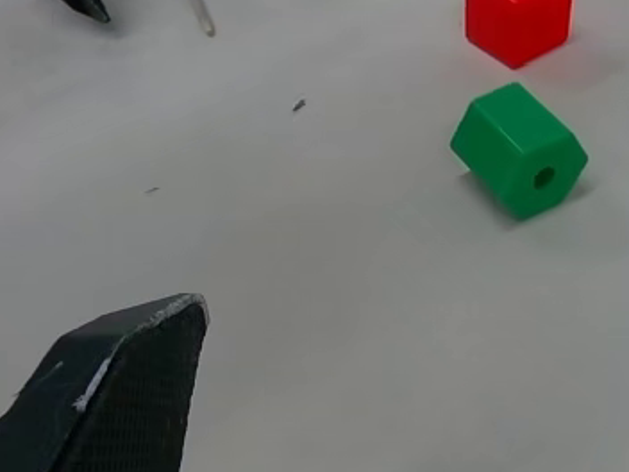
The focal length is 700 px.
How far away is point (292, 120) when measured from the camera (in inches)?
10.29

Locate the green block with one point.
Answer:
[520, 151]

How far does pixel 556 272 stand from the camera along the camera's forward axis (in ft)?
0.639

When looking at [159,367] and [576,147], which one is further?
[576,147]

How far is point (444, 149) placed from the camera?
23.9cm

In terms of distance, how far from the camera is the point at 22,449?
0.205 ft

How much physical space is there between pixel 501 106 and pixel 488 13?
75 millimetres

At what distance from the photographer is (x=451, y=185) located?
22.6 cm

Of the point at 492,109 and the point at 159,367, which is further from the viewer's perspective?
the point at 492,109

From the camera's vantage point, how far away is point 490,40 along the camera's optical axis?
26.9 centimetres

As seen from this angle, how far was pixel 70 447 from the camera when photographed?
63mm

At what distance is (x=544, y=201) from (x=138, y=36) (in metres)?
0.201

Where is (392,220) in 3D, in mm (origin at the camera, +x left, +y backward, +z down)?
(-24, -217, -5)

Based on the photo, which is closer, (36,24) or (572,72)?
(572,72)

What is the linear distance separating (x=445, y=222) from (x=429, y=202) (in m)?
0.010

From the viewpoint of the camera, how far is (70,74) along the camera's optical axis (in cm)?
30.7

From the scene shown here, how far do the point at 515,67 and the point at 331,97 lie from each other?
0.072 m

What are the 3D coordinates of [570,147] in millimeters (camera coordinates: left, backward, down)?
(-74, -196, -25)
